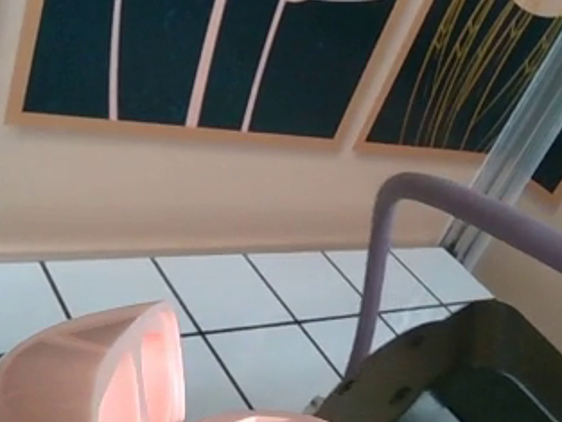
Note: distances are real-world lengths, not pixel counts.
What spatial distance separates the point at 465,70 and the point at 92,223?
41.3 centimetres

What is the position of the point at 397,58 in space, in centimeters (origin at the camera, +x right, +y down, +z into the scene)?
(11.0, -14.3, 69.3)

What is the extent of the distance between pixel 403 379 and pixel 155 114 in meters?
0.434

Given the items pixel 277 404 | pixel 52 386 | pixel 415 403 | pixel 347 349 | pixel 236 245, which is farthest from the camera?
pixel 236 245

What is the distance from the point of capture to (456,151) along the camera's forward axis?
0.831m

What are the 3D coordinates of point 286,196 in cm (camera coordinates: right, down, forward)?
(0.5, -1.3, 72.0)

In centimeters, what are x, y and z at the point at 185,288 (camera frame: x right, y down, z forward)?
(-8.1, 6.6, 59.9)

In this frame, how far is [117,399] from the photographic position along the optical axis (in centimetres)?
6.9

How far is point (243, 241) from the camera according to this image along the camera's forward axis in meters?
0.718

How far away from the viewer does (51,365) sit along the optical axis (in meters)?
0.064

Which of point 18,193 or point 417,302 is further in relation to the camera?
point 417,302

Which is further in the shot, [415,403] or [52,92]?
[52,92]

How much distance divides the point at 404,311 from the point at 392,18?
27.7 cm

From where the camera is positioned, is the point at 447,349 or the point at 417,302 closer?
the point at 447,349

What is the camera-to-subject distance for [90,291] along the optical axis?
548 mm

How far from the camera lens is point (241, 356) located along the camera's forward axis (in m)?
0.551

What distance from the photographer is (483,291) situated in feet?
2.659

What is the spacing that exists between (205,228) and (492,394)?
0.534 meters

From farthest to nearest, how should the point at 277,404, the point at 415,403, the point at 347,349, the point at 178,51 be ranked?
the point at 347,349 → the point at 178,51 → the point at 277,404 → the point at 415,403

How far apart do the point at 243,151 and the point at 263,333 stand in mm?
170

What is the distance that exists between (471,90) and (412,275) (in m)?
0.207

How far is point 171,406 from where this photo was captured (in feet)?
0.297

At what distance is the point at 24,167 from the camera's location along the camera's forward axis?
542 mm
